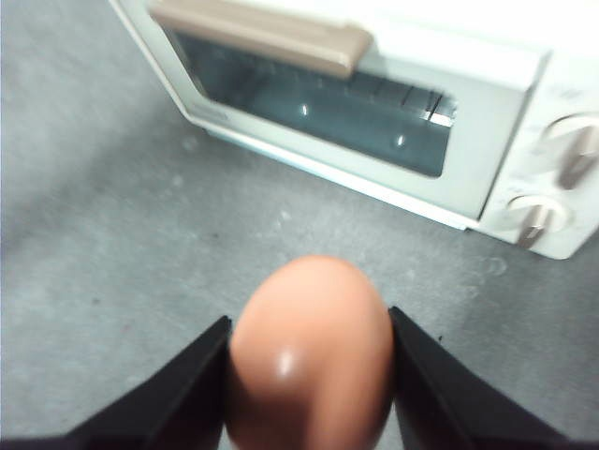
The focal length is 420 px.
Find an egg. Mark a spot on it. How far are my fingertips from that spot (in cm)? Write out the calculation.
Where the fingertips would meet: at (310, 325), depth ~ 12.3 cm
Egg: at (311, 372), depth ~ 8.9 cm
Forward = object depth - fingertip depth = 8.9 - 12.3 = -3.4 cm
Right of the fingertips ~ 0.0 cm
Down from the fingertips ~ 0.2 cm
Distance = sqrt(forward**2 + right**2 + down**2) = sqrt((-3.4)**2 + 0.0**2 + 0.2**2) = 3.4 cm
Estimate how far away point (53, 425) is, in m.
0.343
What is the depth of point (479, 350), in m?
0.316
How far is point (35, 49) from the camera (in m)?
0.578
